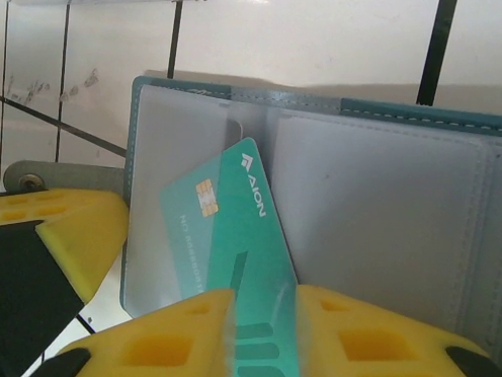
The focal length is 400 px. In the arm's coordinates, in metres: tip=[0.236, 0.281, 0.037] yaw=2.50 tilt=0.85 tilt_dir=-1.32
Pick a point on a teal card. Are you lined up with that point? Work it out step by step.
Teal card: at (227, 236)
Going straight down, the gripper lands at: (328, 282)
Error right in the picture ≈ -0.027 m
Error up in the picture ≈ 0.012 m
Picture right, in the arm's axes = (cos(yaw), sin(yaw)) = (cos(2.50), sin(2.50)) = (-0.801, 0.598)
Picture up, in the arm's axes = (-sin(yaw), cos(yaw)) = (-0.598, -0.801)
Move = error right × picture right + error up × picture up = -0.027 × (-0.801, 0.598) + 0.012 × (-0.598, -0.801) = (0.014, -0.026) m
Target = tip + move = (0.236, 0.281) + (0.014, -0.026) = (0.250, 0.255) m
Length of the move = √(0.014² + (-0.026)²) = 0.030 m
Lined up (within 0.02 m)? 0.030 ≥ 0.02, so no
